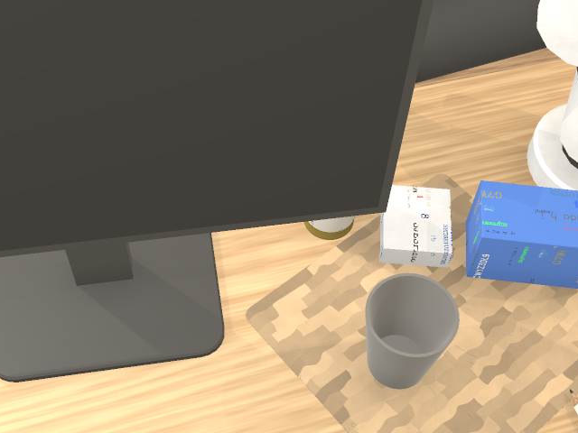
Query: Measure the monitor at pixel column 147, row 155 to point column 433, row 205, straight line. I need it in metres. Leave out the unit.
Result: 0.340
Query: Less than 2 m between the lens and the cup at pixel column 407, row 327? Reply YES or NO.
Result: YES
Query: the monitor at pixel column 147, row 155 vs the box at pixel column 537, row 234, which is further away
Result: box
Query: Compute the norm of the vector from the box at pixel column 537, row 234 to the cup at pixel column 407, row 327. I need it in metres. Leave out the unit.
Result: 0.154
Query: How far does point column 371, row 100 lie from the point of view of this shot in metres? Leave out the unit.
Result: 0.707
Query: How far away from the viewer does point column 77, row 244 sit in metres? Leave out the unit.
Result: 0.807
Query: Is point column 433, row 205 farther from the camera than point column 168, row 32, or is it the other way around?
Result: point column 433, row 205
Query: distance camera point column 504, row 253
I need it in metres. Leave out the unit.
Result: 0.872
